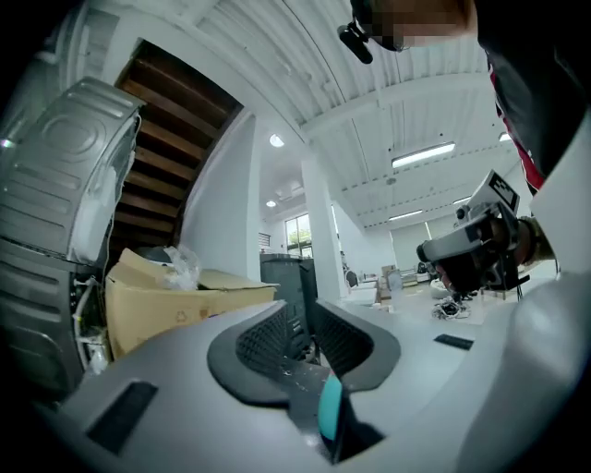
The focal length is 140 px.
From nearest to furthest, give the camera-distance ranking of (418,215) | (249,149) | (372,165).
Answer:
(249,149)
(372,165)
(418,215)

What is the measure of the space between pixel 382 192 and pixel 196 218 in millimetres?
3991

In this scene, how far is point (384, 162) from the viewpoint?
7.055ft

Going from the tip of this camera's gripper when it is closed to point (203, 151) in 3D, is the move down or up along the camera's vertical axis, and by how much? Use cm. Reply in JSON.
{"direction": "up", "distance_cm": 98.8}

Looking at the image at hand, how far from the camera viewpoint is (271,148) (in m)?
3.662

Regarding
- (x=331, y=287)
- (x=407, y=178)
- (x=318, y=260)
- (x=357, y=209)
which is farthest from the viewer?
(x=357, y=209)

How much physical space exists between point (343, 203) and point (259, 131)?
8.603ft

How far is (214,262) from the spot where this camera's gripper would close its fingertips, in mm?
1064

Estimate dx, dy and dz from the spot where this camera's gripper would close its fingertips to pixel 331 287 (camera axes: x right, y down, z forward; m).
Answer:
(0.336, 0.471, 1.167)

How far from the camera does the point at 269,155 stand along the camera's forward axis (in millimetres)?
3900

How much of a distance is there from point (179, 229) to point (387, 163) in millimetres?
3689

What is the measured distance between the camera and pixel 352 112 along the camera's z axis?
1.183 meters

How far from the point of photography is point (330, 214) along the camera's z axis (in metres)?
1.512

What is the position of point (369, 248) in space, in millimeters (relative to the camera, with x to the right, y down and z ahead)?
(3210, 624, 5670)

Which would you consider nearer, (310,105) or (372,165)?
(310,105)

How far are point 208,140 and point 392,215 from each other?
5.518 m

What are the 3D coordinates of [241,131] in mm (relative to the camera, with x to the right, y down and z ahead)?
(-592, -1103, 1245)

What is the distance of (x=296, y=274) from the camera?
126.8 centimetres

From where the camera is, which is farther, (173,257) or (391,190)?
(391,190)

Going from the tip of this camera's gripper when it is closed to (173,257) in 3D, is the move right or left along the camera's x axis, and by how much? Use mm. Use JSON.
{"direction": "left", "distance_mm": 449}

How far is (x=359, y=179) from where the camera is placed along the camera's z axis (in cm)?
269.9

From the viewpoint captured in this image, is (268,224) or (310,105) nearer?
(310,105)

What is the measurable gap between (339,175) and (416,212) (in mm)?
3603

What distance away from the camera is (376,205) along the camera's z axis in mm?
3942

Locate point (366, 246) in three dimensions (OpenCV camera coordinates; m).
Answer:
(3.067, 0.546, 5.749)

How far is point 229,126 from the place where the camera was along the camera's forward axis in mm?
1196

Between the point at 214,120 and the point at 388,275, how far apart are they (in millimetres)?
6593
